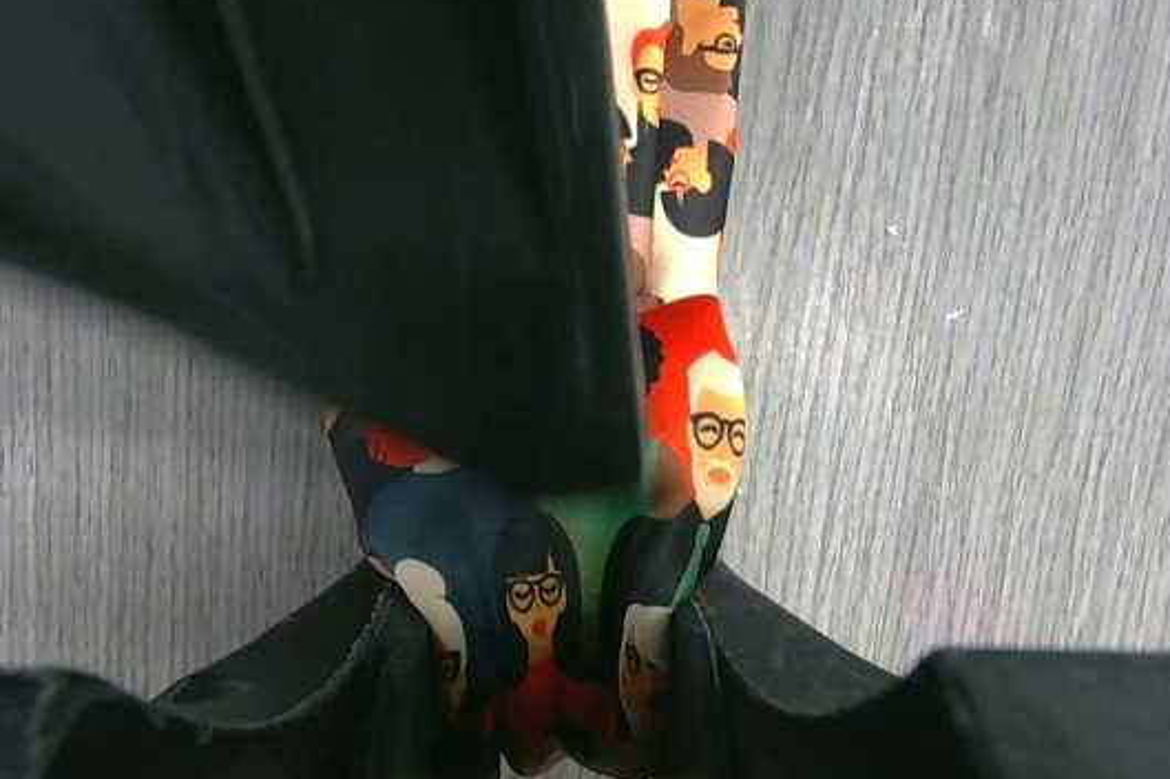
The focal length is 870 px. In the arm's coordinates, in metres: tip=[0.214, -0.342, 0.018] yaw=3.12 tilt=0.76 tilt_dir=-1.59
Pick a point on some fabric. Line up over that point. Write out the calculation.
Fabric: pixel (549, 598)
Going straight down, the gripper lands at: (548, 522)
Gap right in the image ≈ 0.001 m
Gap up in the image ≈ 0.003 m
Image right, in the arm's axes = (cos(yaw), sin(yaw)) = (cos(3.12), sin(3.12)) = (-1.000, 0.022)
Image up, in the arm's axes = (-sin(yaw), cos(yaw)) = (-0.022, -1.000)
Move = gap right * image right + gap up * image up = 0.001 * (-1.000, 0.022) + 0.003 * (-0.022, -1.000) = (-0.001, -0.003) m
Goal = tip + move = (0.214, -0.342) + (-0.001, -0.003) = (0.213, -0.345) m
Length of the move = sqrt((-0.001)^2 + (-0.003)^2) = 0.003 m
Lined up before moving (within 0.02 m)? 0.003 < 0.02, so yes
